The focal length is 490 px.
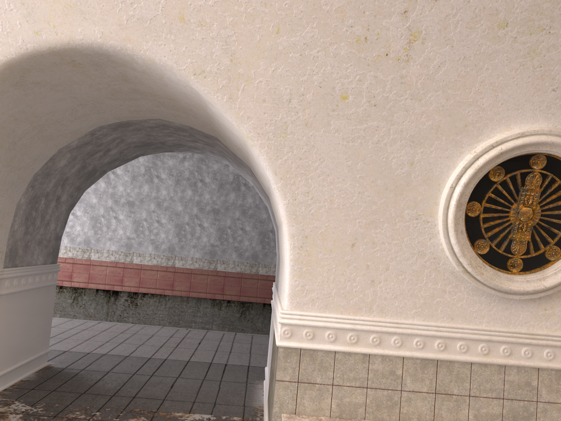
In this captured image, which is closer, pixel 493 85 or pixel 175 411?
pixel 493 85

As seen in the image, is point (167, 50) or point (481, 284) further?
point (481, 284)

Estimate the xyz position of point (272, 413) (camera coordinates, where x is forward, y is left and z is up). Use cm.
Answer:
(362, 6, -151)

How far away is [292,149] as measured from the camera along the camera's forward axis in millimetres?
3357

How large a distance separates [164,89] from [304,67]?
1226mm

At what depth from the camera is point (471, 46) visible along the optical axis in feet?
9.91

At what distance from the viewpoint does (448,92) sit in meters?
3.18

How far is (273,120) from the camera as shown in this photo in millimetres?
3284

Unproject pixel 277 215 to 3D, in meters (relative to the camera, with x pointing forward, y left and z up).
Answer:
(4.24, 0.03, -0.05)

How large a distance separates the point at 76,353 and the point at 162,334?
1896 millimetres

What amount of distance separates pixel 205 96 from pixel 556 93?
2306 mm

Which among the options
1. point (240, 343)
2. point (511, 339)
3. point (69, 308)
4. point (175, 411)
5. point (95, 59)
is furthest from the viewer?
point (69, 308)

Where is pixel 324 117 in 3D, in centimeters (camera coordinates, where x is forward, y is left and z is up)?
(327, -30, 62)

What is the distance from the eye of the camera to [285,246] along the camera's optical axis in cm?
354

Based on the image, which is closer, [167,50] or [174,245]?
[167,50]

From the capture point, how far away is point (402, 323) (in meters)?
3.53

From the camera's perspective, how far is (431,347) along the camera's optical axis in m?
3.54

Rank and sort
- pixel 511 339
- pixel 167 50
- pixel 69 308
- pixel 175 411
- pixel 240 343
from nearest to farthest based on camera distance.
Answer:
pixel 167 50 < pixel 511 339 < pixel 175 411 < pixel 240 343 < pixel 69 308

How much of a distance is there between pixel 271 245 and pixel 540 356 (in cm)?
836

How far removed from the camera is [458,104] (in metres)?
3.22

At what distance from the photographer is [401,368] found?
3520 millimetres

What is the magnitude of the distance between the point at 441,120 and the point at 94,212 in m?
9.88

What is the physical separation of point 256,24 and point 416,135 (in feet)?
4.22
